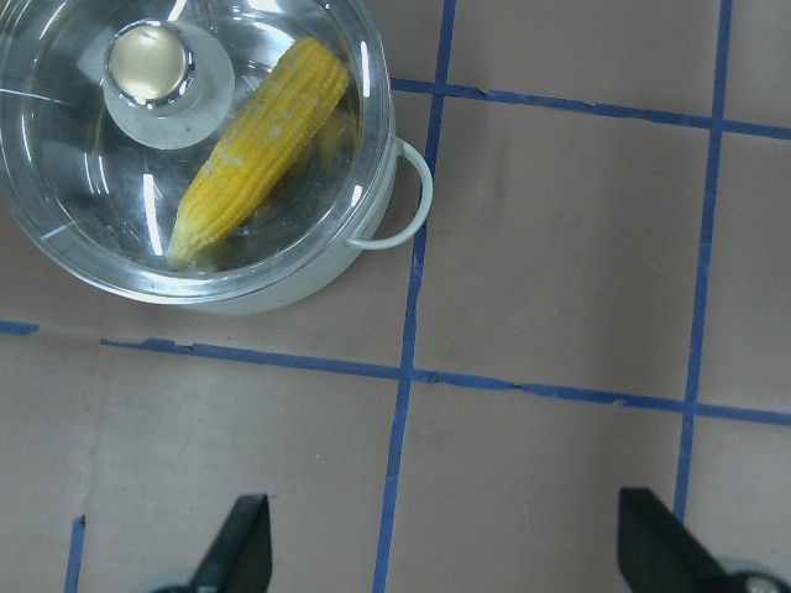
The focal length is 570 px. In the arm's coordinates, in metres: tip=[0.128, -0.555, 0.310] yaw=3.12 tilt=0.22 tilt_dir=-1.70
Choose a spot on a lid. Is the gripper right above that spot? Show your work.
Lid: pixel (97, 173)
Going straight down, the gripper lands at: (406, 406)
Offset right in the image ≈ -0.214 m
Offset up in the image ≈ 0.170 m
Image right, in the arm's axes = (cos(yaw), sin(yaw)) = (cos(3.12), sin(3.12)) = (-1.000, 0.022)
Image up, in the arm's axes = (-sin(yaw), cos(yaw)) = (-0.022, -1.000)
Move = offset right * image right + offset up * image up = -0.214 * (-1.000, 0.022) + 0.170 * (-0.022, -1.000) = (0.210, -0.175) m
New position = tip + move = (0.128, -0.555) + (0.210, -0.175) = (0.338, -0.730) m
Distance to move = sqrt(0.210^2 + (-0.175)^2) = 0.273 m
Lined up (within 0.02 m)? 0.273 >= 0.02, so no
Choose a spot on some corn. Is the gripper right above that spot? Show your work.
Corn: pixel (292, 104)
Going straight down, the gripper lands at: (406, 406)
Offset right in the image ≈ -0.074 m
Offset up in the image ≈ 0.205 m
Image right, in the arm's axes = (cos(yaw), sin(yaw)) = (cos(3.12), sin(3.12)) = (-1.000, 0.022)
Image up, in the arm's axes = (-sin(yaw), cos(yaw)) = (-0.022, -1.000)
Move = offset right * image right + offset up * image up = -0.074 * (-1.000, 0.022) + 0.205 * (-0.022, -1.000) = (0.069, -0.207) m
New position = tip + move = (0.128, -0.555) + (0.069, -0.207) = (0.197, -0.762) m
Distance to move = sqrt(0.069^2 + (-0.207)^2) = 0.218 m
Lined up (within 0.02 m)? 0.218 >= 0.02, so no
